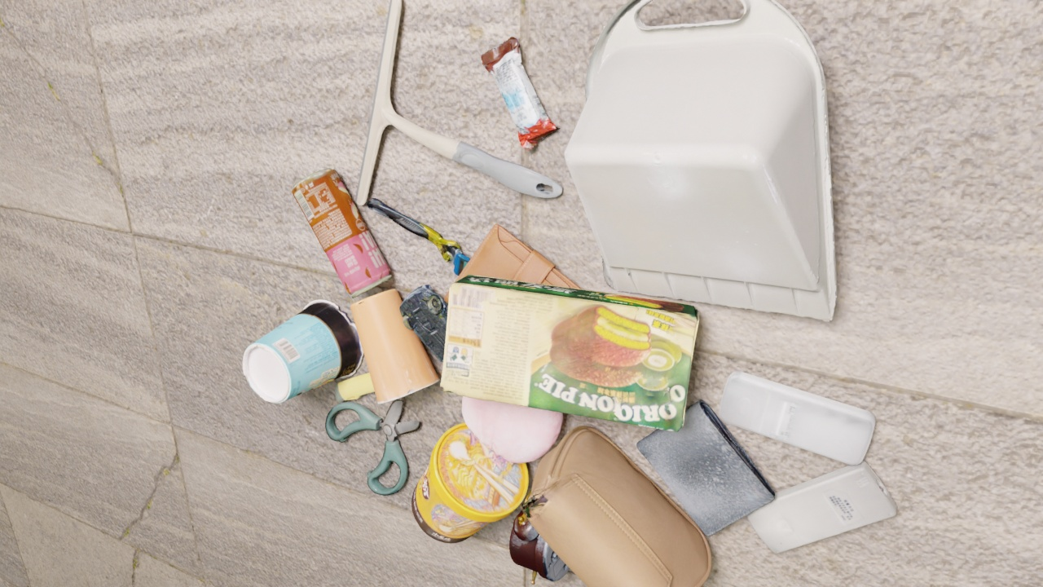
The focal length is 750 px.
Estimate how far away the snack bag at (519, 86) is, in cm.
72.8
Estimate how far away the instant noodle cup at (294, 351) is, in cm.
94.2
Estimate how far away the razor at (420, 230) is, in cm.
84.3
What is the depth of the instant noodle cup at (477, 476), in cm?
89.1
